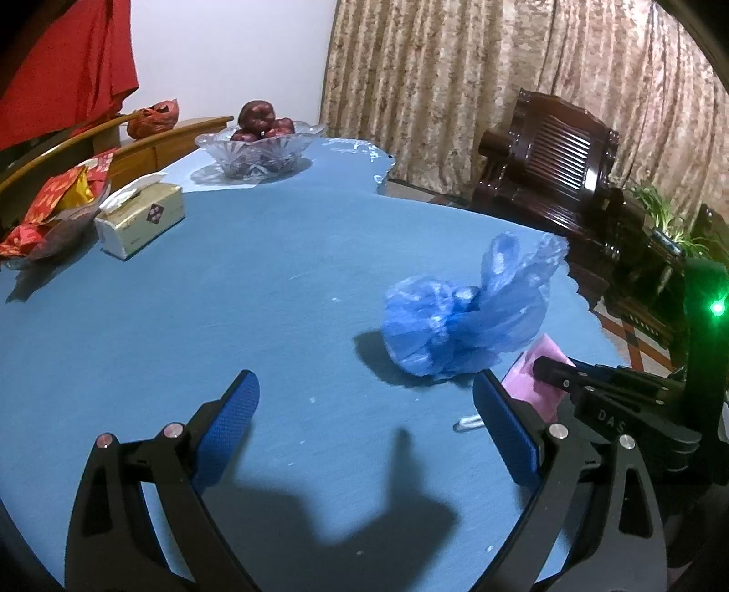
Q1. How much distance separates the camera from the spot at 557,296?
A1. 28.7 cm

Q2. the spot at 299,253 or the spot at 429,329 nearer to camera
A2. the spot at 429,329

Q3. Determine whether the spot at 521,101 is positioned farther from the camera than the spot at 280,242.
A3. yes

Q4. Give me the depth of the spot at 364,370.
A4. 19.0 cm

